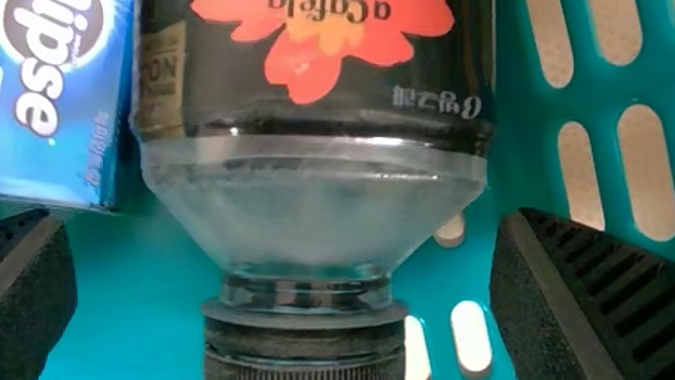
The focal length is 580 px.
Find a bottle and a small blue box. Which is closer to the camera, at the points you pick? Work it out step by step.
Bottle: pixel (313, 124), depth ~ 8.7 cm
Small blue box: pixel (48, 43), depth ~ 12.4 cm
Compare the depths: 8.7 < 12.4
Answer: bottle
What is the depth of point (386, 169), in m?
0.09
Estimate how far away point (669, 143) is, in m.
0.10
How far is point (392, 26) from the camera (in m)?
0.09
